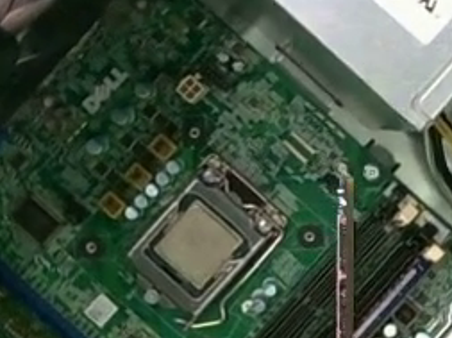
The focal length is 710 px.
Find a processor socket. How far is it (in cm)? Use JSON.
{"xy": [222, 228], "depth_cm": 33.8}
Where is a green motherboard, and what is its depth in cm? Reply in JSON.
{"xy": [134, 245], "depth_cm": 33.9}
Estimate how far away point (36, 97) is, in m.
0.343
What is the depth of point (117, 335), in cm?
34.3
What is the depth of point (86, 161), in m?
0.343
